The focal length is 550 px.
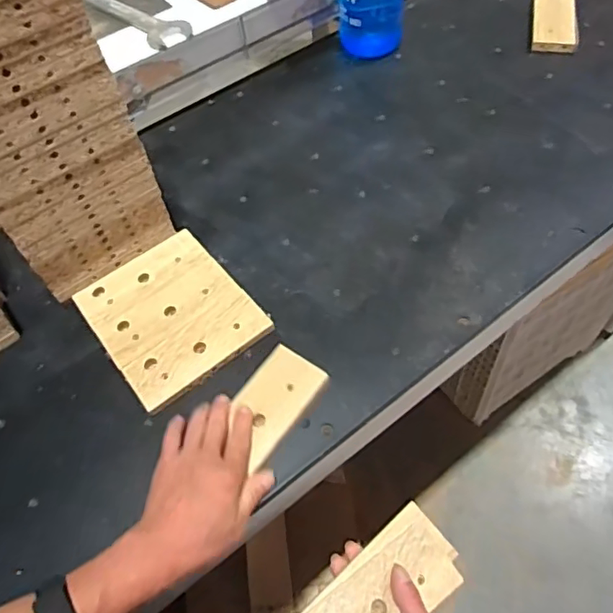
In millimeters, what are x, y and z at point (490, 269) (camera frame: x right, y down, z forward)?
(221, -46, 666)

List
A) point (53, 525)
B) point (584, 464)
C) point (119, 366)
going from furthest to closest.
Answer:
1. point (584, 464)
2. point (119, 366)
3. point (53, 525)

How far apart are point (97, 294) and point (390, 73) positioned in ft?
1.892

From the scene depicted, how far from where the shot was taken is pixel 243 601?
3.804 ft

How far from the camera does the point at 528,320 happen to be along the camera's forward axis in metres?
1.069

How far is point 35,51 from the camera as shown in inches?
18.17

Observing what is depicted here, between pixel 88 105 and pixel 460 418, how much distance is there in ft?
3.921

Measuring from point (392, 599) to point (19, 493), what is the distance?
37.7 cm

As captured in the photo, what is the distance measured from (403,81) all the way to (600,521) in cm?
111.6

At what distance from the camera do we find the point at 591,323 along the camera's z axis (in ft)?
4.447

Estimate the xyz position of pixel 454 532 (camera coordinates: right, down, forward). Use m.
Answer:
(0.349, 0.530, 1.338)

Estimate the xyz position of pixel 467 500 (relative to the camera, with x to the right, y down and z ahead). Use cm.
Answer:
(39.2, 46.8, 137.7)

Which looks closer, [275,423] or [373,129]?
[275,423]

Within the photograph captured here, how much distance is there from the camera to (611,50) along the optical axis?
33.88 inches

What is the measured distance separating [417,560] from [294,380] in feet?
0.677

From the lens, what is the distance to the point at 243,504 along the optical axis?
514 millimetres

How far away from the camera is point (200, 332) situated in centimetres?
63.4

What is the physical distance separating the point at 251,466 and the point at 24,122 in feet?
1.268

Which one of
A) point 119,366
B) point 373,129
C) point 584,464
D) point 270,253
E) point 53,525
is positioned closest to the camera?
point 53,525

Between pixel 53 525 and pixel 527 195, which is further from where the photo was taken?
pixel 527 195

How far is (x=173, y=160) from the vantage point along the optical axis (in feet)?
2.573

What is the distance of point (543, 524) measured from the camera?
1.333 meters
